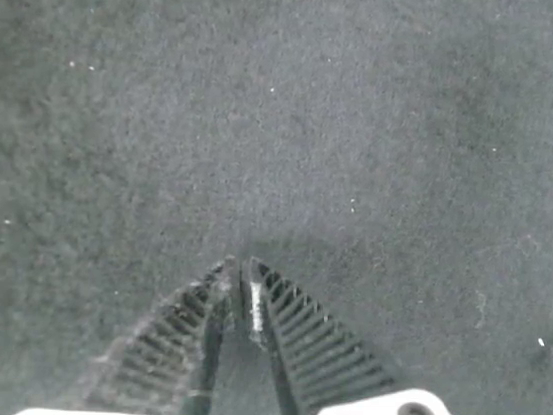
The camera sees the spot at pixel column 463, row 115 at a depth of 15 cm.
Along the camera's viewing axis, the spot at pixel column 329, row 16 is 14 cm out.
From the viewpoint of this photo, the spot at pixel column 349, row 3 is 14 cm away.
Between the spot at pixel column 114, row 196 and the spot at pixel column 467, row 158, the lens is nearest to the spot at pixel column 114, row 196.
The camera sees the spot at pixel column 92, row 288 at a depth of 12 cm.
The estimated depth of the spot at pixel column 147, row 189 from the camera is 12 cm.
